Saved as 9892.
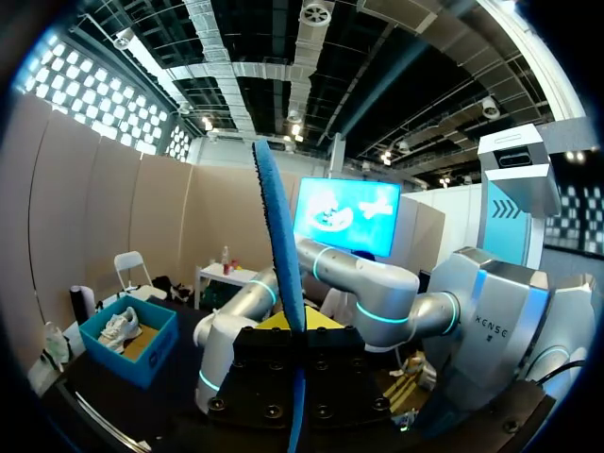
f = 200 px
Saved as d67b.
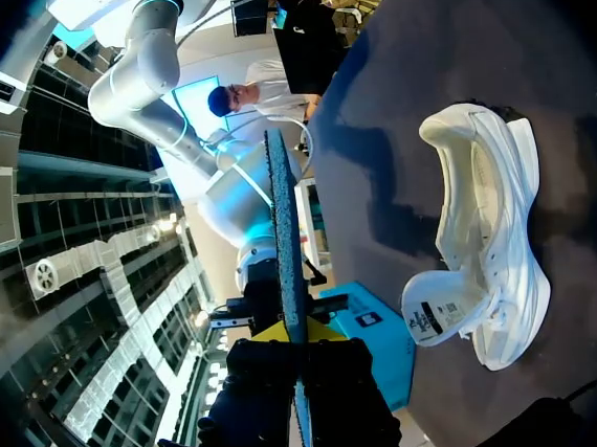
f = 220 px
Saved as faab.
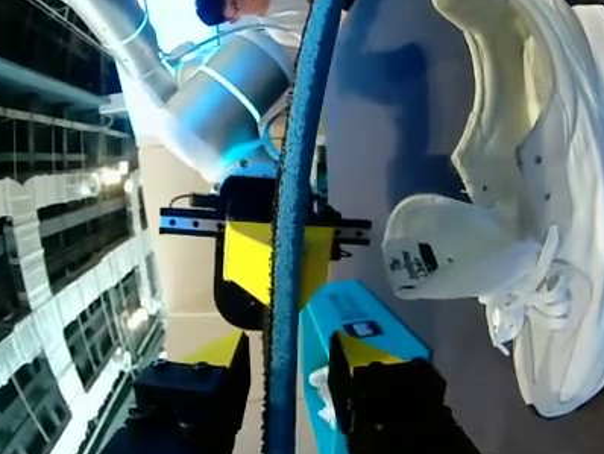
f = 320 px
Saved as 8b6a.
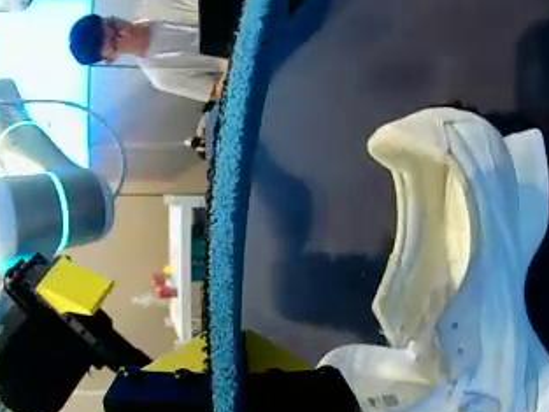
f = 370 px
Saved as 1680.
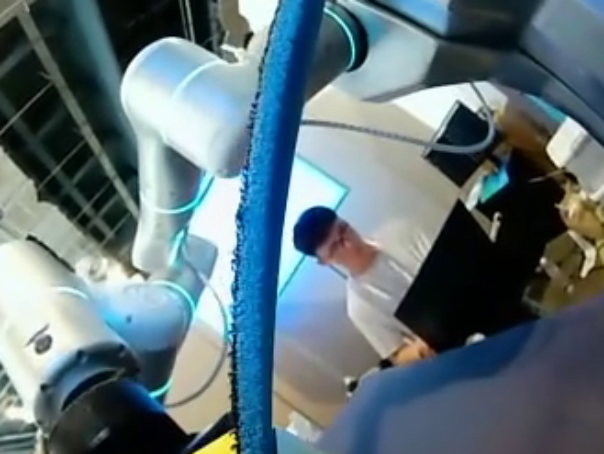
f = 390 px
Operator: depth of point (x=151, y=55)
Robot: About 0.39 m.
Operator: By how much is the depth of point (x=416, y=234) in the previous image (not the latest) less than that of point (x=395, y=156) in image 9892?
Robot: 6.18 m.
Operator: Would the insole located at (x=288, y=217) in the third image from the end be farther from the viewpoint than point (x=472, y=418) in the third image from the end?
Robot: No.
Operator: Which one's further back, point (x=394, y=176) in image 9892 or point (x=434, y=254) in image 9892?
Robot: Point (x=394, y=176) in image 9892.
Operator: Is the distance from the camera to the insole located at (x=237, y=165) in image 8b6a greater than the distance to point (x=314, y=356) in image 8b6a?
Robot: No.
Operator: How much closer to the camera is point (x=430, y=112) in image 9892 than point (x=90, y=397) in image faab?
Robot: 0.65 m.
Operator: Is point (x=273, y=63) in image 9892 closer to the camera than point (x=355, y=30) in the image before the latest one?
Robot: No.
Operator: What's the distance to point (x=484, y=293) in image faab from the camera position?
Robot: About 0.12 m.
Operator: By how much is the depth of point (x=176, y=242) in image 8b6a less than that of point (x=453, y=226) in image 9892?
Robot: 0.47 m.
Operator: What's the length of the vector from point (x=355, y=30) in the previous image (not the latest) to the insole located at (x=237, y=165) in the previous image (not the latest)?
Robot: About 0.41 m.
